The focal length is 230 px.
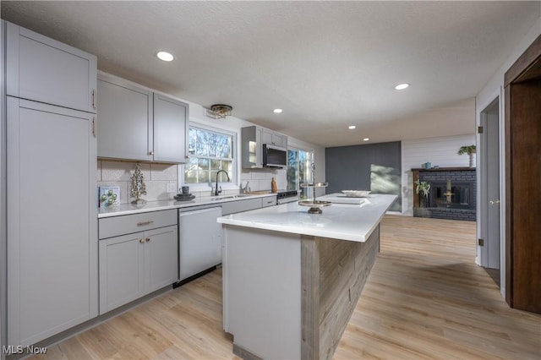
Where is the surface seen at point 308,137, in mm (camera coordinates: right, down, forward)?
(996, -1130, 6125)

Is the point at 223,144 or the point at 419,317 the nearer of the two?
the point at 419,317

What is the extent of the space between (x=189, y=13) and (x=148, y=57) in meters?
0.79

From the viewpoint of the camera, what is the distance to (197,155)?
342cm

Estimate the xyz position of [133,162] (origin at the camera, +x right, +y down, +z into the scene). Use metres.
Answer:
(-1.55, -0.19, 2.60)

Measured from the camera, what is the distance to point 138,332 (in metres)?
1.76

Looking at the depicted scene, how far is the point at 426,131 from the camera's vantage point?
18.2 ft

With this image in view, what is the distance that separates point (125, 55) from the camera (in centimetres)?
203

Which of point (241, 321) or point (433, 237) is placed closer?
point (241, 321)

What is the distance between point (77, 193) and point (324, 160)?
7.40 metres

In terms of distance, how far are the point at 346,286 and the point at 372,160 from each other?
6.44 meters

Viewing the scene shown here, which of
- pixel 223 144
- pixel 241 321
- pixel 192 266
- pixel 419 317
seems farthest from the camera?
pixel 223 144

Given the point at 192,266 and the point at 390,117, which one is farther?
the point at 390,117

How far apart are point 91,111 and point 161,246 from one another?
4.30 ft

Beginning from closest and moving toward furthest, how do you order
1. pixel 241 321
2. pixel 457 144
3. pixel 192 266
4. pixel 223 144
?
pixel 241 321
pixel 192 266
pixel 223 144
pixel 457 144

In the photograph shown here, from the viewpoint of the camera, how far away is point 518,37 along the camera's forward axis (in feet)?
5.93

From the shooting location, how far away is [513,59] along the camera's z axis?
2.02 m

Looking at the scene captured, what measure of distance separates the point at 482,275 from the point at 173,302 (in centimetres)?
344

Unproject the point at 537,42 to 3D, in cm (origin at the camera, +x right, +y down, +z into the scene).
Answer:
(184, -95, 160)

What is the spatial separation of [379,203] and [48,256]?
2.66 meters

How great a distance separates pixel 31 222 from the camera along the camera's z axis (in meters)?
1.50

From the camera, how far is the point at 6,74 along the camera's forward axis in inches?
55.2

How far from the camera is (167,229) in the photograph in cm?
233
